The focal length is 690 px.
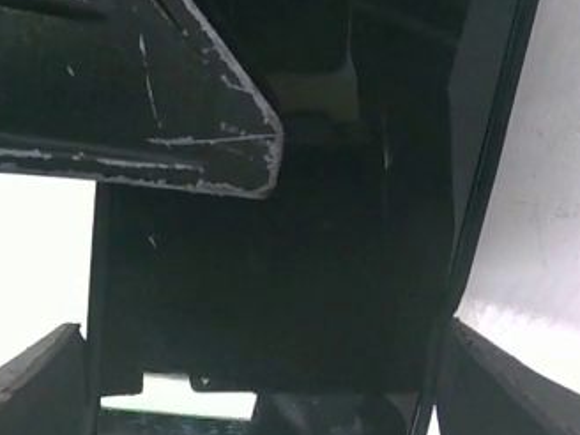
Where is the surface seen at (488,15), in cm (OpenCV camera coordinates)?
(3.5, -3.5, 12.4)

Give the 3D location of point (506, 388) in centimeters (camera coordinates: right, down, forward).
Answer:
(3.2, 2.5, 10.1)

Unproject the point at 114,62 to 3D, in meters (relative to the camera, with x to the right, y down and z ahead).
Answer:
(-0.025, -0.022, 0.097)

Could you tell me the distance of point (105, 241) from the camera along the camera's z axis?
132mm

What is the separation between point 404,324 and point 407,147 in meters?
0.04

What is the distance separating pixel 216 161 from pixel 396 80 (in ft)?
0.13

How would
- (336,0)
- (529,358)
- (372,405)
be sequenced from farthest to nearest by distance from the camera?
(529,358) > (372,405) > (336,0)

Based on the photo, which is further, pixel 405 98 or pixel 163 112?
pixel 405 98

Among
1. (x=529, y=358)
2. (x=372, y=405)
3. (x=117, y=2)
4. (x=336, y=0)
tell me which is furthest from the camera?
(x=529, y=358)

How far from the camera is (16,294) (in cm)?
20.9

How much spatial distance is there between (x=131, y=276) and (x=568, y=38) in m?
0.10

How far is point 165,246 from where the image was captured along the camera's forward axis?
0.435 ft

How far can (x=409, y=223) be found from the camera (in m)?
0.13

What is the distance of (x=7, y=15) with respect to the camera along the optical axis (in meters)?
0.09

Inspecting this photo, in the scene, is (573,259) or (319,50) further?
(573,259)

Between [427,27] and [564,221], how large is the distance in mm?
55

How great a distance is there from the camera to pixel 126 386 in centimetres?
13.9

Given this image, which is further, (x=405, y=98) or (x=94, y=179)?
(x=405, y=98)

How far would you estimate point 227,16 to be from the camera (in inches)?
4.76

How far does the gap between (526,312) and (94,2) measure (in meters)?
0.12

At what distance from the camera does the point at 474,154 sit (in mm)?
130

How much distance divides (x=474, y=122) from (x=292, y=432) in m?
0.07

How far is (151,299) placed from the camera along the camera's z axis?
0.14m
